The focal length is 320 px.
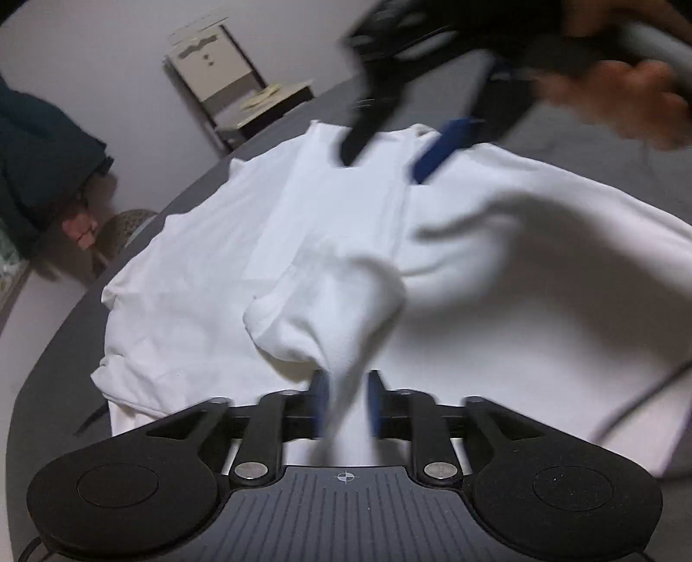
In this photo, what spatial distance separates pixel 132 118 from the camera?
1127 mm

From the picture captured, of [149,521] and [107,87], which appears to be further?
[107,87]

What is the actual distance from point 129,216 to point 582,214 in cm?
175.6

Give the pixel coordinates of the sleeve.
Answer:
[328,311]

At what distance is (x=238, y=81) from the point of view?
1.307m

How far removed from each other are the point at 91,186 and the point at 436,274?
5.625ft

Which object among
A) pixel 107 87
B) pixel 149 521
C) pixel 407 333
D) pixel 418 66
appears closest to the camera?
pixel 149 521

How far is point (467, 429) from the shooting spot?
8.1cm

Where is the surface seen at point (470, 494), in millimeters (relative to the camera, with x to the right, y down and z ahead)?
(26, 41, 55)

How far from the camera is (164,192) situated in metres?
1.428

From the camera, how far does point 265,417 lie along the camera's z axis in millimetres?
84

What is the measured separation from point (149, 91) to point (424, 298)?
168.8 centimetres

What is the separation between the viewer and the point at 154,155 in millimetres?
1299

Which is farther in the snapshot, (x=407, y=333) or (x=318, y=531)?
(x=407, y=333)

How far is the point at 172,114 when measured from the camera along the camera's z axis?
1242mm

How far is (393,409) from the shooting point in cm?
9.6

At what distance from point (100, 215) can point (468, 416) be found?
5.922ft

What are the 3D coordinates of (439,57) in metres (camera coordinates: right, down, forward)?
(0.048, -0.123, 0.123)
